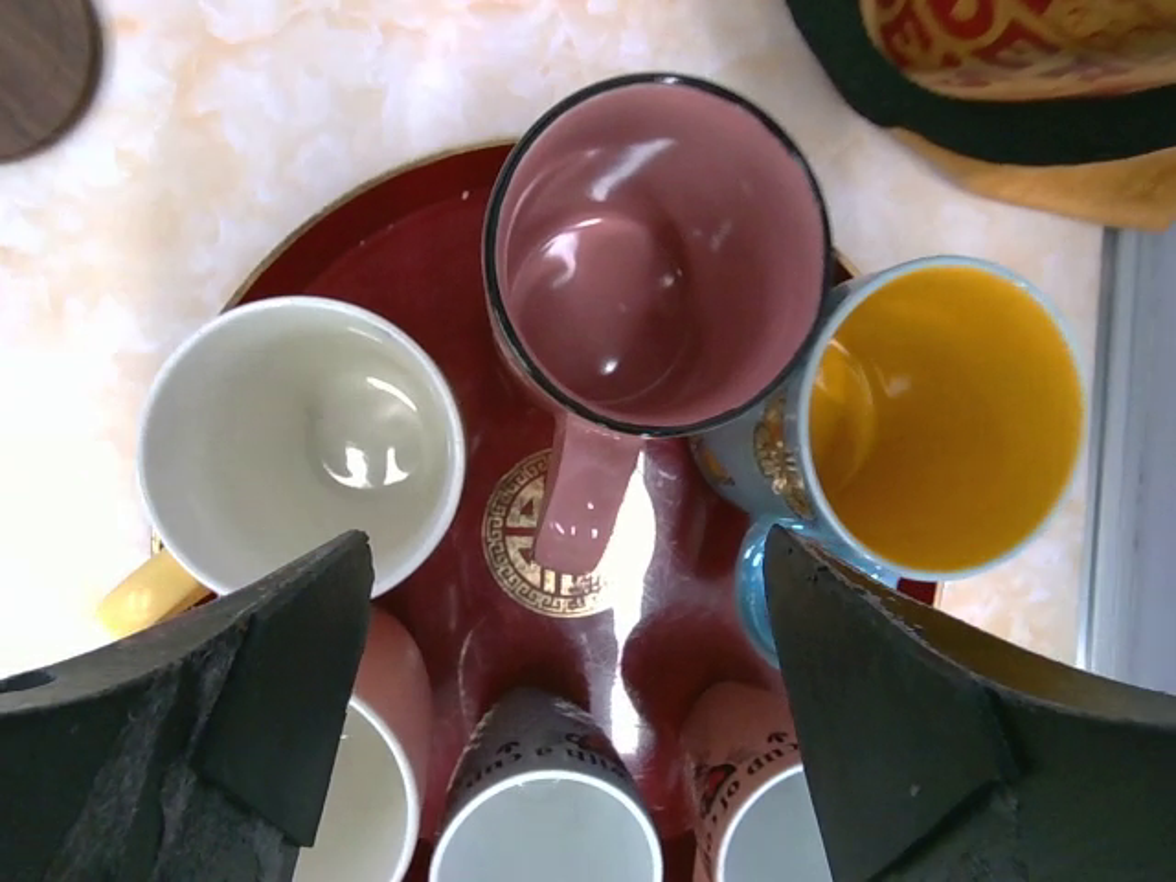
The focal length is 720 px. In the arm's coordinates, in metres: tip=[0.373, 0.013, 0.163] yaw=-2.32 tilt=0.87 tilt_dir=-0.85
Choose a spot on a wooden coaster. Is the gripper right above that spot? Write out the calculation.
Wooden coaster: at (50, 37)
Going straight down, the gripper lands at: (555, 524)
Error right in the picture: about -0.177 m
Error up in the picture: about 0.166 m
Picture right, in the arm's axes = (cos(yaw), sin(yaw)) = (cos(-2.32), sin(-2.32)) = (-0.681, -0.732)
Picture up, in the arm's axes = (-sin(yaw), cos(yaw)) = (0.732, -0.681)
Move = error right * picture right + error up * picture up = -0.177 * (-0.681, -0.732) + 0.166 * (0.732, -0.681) = (0.242, 0.017) m
Goal = tip + move = (0.373, 0.013) + (0.242, 0.017) = (0.615, 0.030) m
Length of the move = sqrt(0.242^2 + 0.017^2) = 0.243 m
Lined up (within 0.02 m)? 0.243 >= 0.02, so no
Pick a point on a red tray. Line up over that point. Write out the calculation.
Red tray: at (634, 644)
Going straight down, the gripper lands at: (555, 524)
Error right in the picture: about 0.042 m
Error up in the picture: about -0.063 m
Picture right, in the arm's axes = (cos(yaw), sin(yaw)) = (cos(-2.32), sin(-2.32)) = (-0.681, -0.732)
Picture up, in the arm's axes = (-sin(yaw), cos(yaw)) = (0.732, -0.681)
Move = error right * picture right + error up * picture up = 0.042 * (-0.681, -0.732) + (-0.063) * (0.732, -0.681) = (-0.075, 0.012) m
Goal = tip + move = (0.373, 0.013) + (-0.075, 0.012) = (0.298, 0.025) m
Length of the move = sqrt((-0.075)^2 + 0.012^2) = 0.076 m
Lined up already (within 0.02 m)? 0.076 >= 0.02, so no
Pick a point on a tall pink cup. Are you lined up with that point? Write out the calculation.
Tall pink cup: at (658, 258)
Going straight down, the gripper lands at: (555, 524)
Error right in the picture: about 0.049 m
Error up in the picture: about 0.094 m
Picture right, in the arm's axes = (cos(yaw), sin(yaw)) = (cos(-2.32), sin(-2.32)) = (-0.681, -0.732)
Picture up, in the arm's axes = (-sin(yaw), cos(yaw)) = (0.732, -0.681)
Move = error right * picture right + error up * picture up = 0.049 * (-0.681, -0.732) + 0.094 * (0.732, -0.681) = (0.035, -0.100) m
Goal = tip + move = (0.373, 0.013) + (0.035, -0.100) = (0.408, -0.087) m
Length of the move = sqrt(0.035^2 + (-0.100)^2) = 0.106 m
Lined up (within 0.02 m)? 0.106 >= 0.02, so no
